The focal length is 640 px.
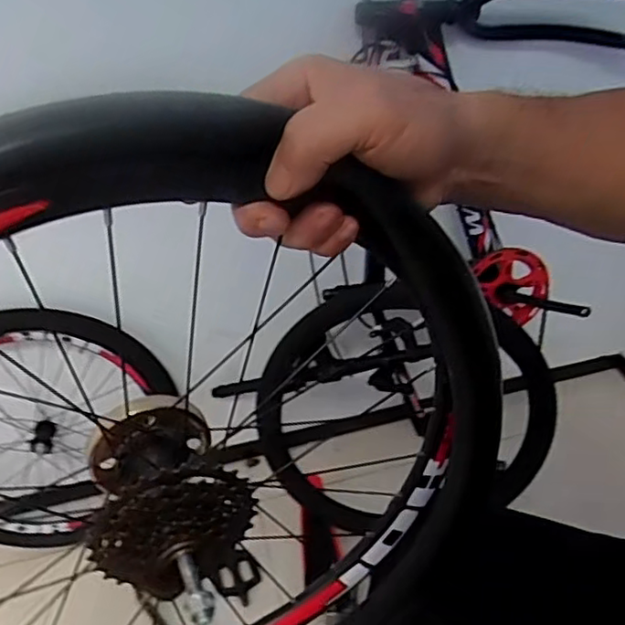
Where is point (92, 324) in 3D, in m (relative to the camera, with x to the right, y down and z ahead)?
(-0.401, 0.023, 1.153)

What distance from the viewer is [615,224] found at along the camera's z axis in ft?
1.36

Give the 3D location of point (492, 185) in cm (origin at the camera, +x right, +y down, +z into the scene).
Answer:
(10.0, -7.0, 36.3)

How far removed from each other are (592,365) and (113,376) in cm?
109.8

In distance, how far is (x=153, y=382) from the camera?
48.69 inches

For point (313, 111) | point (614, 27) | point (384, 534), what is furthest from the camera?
point (614, 27)

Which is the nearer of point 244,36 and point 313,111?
point 313,111

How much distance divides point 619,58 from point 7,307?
1.05 meters

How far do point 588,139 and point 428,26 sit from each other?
632 mm

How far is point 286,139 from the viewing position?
0.956 feet

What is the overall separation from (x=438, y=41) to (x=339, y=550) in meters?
0.93

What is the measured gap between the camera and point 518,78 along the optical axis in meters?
1.03

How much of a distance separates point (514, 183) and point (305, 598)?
0.40 m

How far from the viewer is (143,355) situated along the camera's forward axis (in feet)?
3.97

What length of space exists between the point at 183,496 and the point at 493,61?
0.87 meters

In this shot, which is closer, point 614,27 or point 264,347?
point 614,27

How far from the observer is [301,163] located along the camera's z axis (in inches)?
11.57

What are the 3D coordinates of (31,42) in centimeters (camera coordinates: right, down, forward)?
(-29.0, -27.8, 66.0)

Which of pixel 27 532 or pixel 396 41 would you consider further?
pixel 27 532

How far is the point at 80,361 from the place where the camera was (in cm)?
117.1

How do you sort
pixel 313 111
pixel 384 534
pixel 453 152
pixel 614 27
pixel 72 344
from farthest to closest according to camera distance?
pixel 72 344
pixel 614 27
pixel 384 534
pixel 453 152
pixel 313 111

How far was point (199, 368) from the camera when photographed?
1.27 metres

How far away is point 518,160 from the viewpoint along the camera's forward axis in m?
0.36
